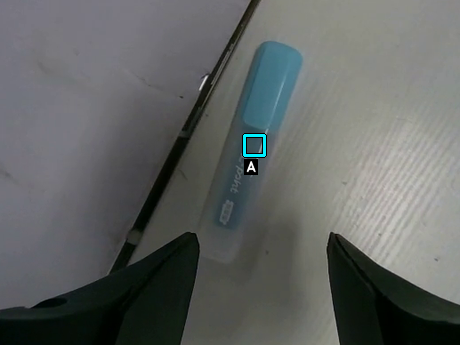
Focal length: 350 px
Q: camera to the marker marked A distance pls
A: Approximately 18.0 cm
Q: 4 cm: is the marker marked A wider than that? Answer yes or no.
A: No
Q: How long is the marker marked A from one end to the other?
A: Approximately 12.0 cm
